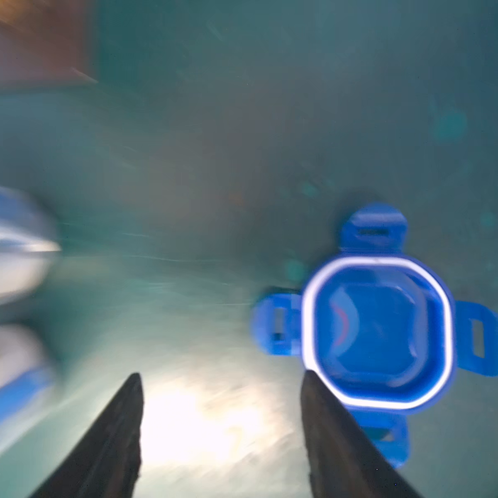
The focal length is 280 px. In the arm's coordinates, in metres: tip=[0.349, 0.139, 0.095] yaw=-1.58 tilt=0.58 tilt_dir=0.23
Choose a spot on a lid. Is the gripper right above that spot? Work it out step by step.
Lid: pixel (377, 315)
Where the gripper would land: (237, 331)
Error right in the image ≈ 0.084 m
Error up in the image ≈ 0.013 m
Image right, in the arm's axes = (cos(yaw), sin(yaw)) = (cos(-1.58), sin(-1.58)) = (-0.009, -1.000)
Image up, in the arm's axes = (-sin(yaw), cos(yaw)) = (1.000, -0.009)
Move = error right × image right + error up × image up = 0.084 × (-0.009, -1.000) + 0.013 × (1.000, -0.009) = (0.012, -0.084) m
Target = tip + move = (0.349, 0.139) + (0.012, -0.084) = (0.361, 0.055) m
Length of the move = √(0.012² + (-0.084)²) = 0.085 m
Lined up (within 0.02 m)? 0.085 ≥ 0.02, so no
